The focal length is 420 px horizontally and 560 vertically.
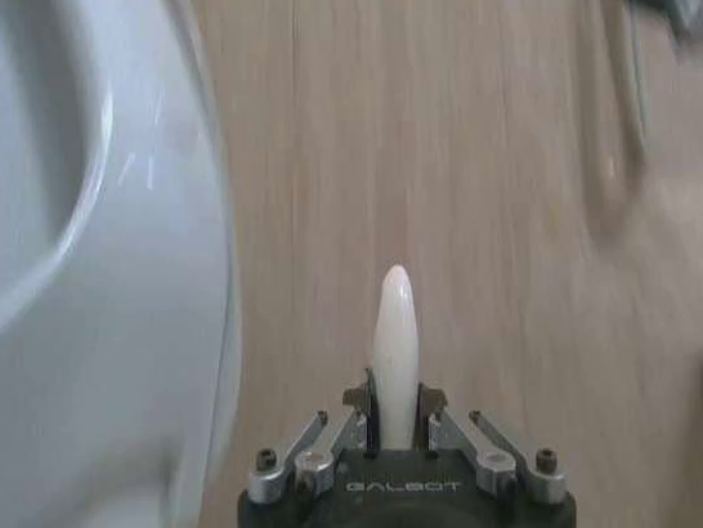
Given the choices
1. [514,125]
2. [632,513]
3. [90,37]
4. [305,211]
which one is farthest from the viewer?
[305,211]

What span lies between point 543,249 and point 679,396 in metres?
0.175

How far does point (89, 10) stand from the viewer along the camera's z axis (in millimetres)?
242

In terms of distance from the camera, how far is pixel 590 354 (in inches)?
17.35

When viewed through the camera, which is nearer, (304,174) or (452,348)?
(452,348)

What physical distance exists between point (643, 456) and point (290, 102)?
1.840 ft

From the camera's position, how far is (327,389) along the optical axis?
56.1 cm

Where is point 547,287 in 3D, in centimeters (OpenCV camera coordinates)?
(22.5, 2.1, 46.5)

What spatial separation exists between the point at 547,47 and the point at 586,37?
4.3 centimetres

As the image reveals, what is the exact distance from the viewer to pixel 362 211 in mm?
567

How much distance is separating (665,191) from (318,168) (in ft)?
1.395

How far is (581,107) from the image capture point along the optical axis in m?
0.469

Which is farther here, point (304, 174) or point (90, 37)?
point (304, 174)

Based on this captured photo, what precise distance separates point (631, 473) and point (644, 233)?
192mm

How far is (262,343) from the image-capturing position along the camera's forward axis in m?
0.607

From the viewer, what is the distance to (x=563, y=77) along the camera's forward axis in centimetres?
48.1

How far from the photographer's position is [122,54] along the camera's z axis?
0.785ft

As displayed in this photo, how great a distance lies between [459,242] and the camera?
51.1cm

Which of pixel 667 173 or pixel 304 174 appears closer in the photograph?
pixel 667 173

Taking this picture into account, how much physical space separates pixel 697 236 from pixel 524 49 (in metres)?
0.248

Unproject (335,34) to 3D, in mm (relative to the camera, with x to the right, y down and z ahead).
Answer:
(-24, -251, 612)

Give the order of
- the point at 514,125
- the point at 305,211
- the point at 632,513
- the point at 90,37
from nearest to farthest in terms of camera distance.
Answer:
the point at 90,37, the point at 632,513, the point at 514,125, the point at 305,211

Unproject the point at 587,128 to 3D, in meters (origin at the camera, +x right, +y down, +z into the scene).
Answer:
(0.272, -0.118, 0.465)
